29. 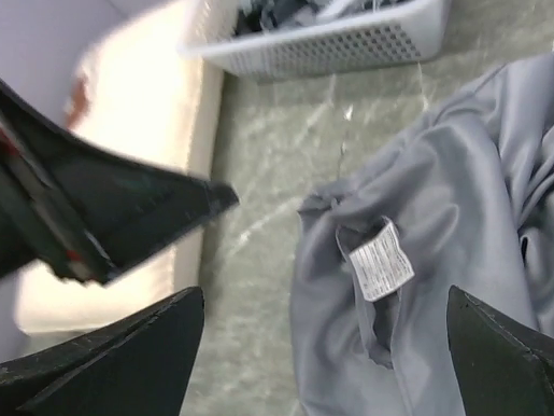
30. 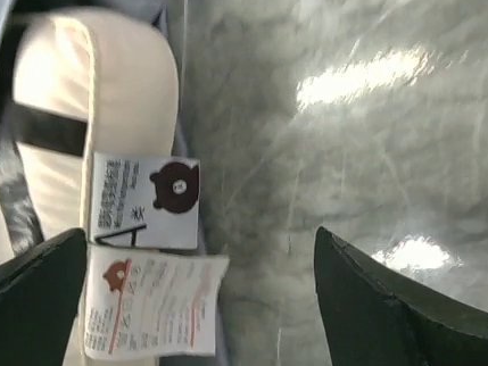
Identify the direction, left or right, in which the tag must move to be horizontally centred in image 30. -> Right
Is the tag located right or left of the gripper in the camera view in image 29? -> Right
